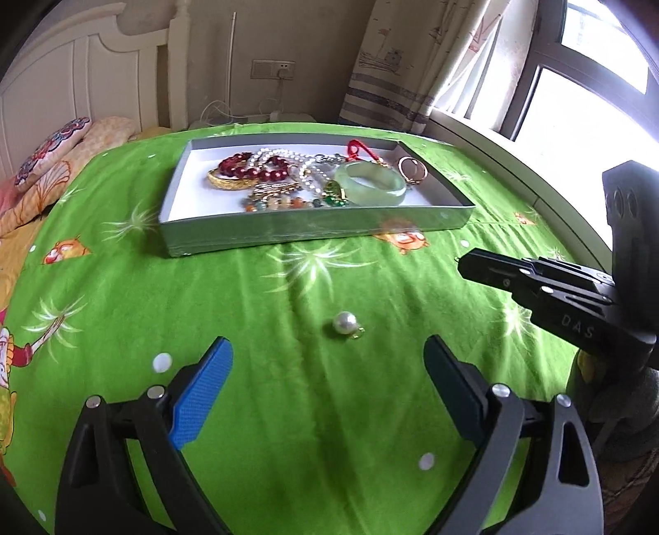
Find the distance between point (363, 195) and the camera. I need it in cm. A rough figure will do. 23 cm
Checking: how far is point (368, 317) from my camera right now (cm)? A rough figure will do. 16 cm
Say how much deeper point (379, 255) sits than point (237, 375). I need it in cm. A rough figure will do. 8 cm
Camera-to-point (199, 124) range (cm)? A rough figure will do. 77 cm
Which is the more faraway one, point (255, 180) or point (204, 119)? point (204, 119)
